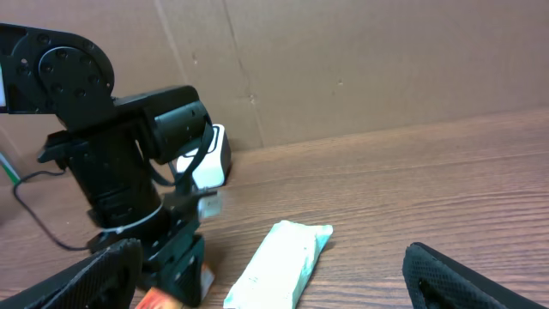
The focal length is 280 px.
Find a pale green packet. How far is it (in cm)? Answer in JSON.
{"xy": [269, 286], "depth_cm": 28.3}
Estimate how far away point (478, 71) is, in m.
0.515
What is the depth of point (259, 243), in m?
0.371
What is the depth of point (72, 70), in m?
0.196
